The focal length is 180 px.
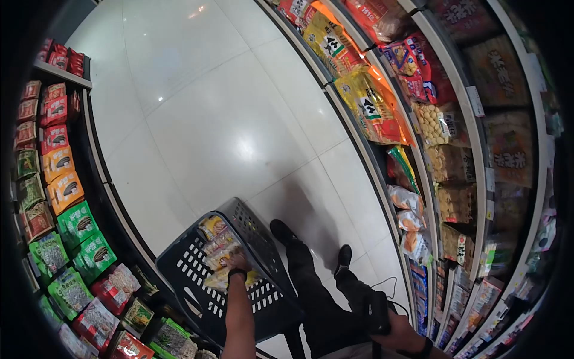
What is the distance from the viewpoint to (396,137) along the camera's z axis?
705 mm

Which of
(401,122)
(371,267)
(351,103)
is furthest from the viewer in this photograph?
(371,267)

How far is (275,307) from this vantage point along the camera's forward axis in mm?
570

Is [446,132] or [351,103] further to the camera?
[351,103]

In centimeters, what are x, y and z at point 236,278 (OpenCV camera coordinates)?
(-16.2, 30.3, 48.1)

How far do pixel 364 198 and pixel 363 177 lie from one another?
13.8 centimetres

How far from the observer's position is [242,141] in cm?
98.3

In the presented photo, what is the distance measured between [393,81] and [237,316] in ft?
3.01

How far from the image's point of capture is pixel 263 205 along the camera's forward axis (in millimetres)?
1027

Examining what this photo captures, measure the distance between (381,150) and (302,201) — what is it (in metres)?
0.55

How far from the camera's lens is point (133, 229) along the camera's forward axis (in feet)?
2.62

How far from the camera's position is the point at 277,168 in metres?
1.01

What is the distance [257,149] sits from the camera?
0.99m

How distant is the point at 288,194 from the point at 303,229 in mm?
236

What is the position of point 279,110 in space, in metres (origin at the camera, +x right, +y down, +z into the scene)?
(-0.056, -0.384, 0.994)

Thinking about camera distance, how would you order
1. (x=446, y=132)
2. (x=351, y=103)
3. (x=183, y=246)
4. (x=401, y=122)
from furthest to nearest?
(x=351, y=103) → (x=183, y=246) → (x=401, y=122) → (x=446, y=132)

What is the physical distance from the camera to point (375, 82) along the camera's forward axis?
59.9 centimetres

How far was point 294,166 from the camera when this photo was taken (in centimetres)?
102.6

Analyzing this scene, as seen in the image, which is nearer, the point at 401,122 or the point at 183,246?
the point at 401,122

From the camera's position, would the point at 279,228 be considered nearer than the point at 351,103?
No

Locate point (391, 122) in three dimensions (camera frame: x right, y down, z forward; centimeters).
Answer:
(43.6, -24.0, 68.0)

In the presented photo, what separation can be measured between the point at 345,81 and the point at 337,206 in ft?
2.38

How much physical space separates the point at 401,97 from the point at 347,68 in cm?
29.9
